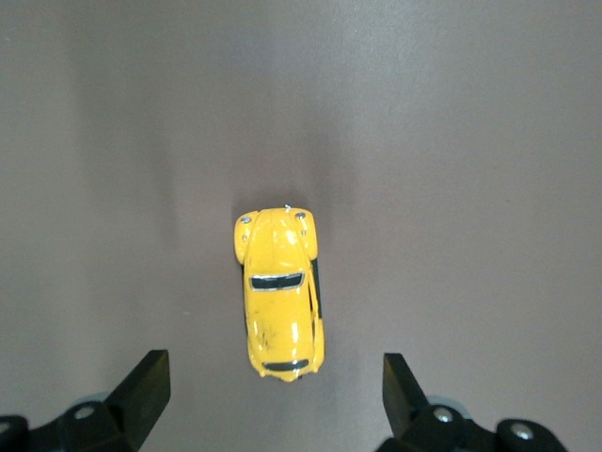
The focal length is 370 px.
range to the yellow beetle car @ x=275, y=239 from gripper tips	0.066 m.
